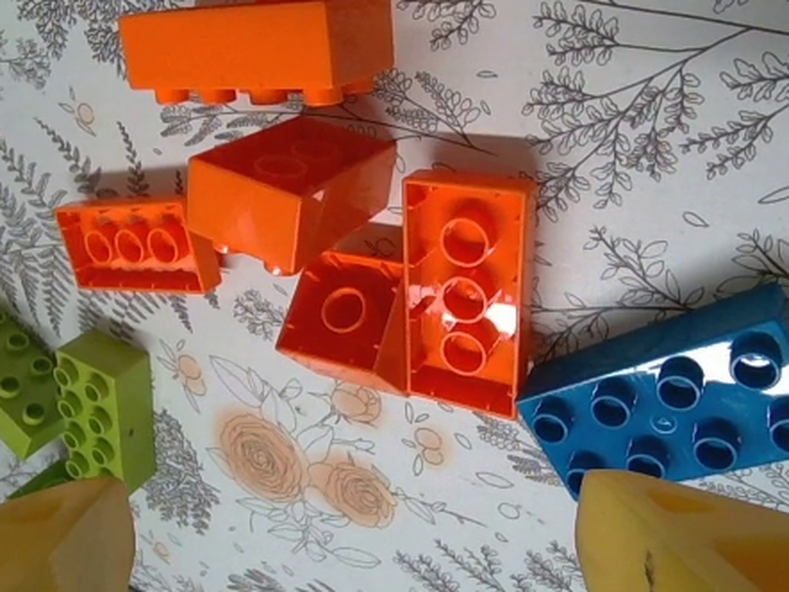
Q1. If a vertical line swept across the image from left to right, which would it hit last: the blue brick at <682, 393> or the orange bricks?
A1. the blue brick

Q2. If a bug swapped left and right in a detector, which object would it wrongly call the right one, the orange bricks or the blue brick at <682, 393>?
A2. the orange bricks

